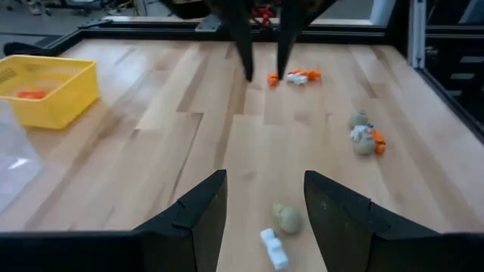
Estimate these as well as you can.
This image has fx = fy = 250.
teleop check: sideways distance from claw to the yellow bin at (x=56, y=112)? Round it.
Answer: left 0.25 m
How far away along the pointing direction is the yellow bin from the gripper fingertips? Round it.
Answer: about 0.21 m
